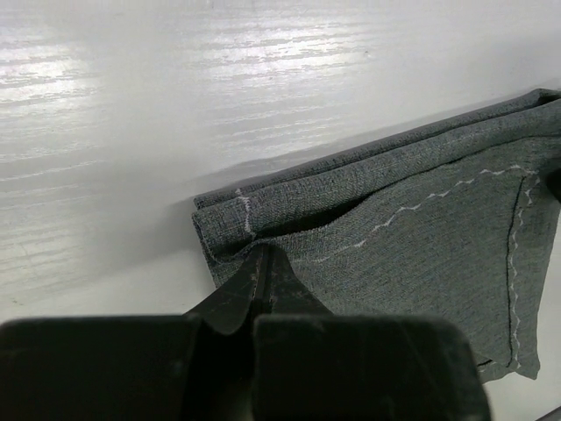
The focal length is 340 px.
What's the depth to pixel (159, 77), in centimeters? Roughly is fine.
13 centimetres

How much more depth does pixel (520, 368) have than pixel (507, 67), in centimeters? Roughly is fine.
11 centimetres

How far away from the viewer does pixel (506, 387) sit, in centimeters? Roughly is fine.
35 centimetres

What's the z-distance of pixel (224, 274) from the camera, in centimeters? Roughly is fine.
16 centimetres

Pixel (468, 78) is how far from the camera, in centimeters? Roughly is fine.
19 centimetres

